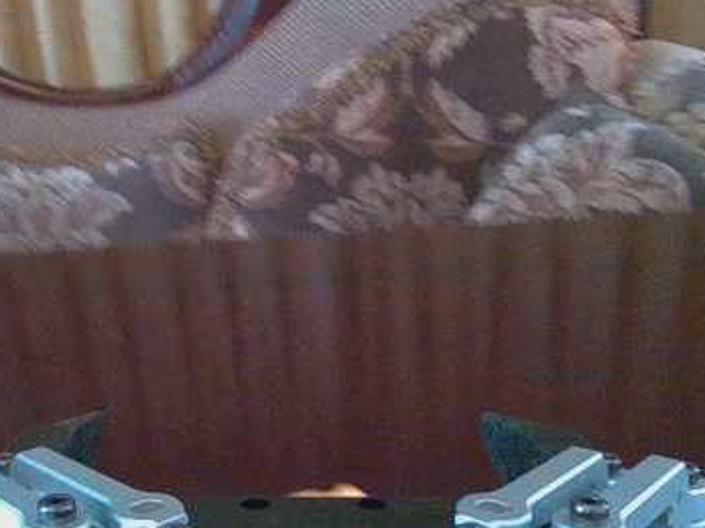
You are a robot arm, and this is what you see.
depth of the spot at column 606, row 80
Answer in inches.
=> Approx. 52.3 in
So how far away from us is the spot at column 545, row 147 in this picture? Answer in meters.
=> Approx. 1.059 m
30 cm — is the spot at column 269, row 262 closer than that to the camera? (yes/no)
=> No
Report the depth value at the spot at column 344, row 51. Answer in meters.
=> Approx. 1.508 m
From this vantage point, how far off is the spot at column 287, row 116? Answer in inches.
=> Approx. 54.8 in
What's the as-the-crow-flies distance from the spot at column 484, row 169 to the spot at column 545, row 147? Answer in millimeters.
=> Approx. 291 mm
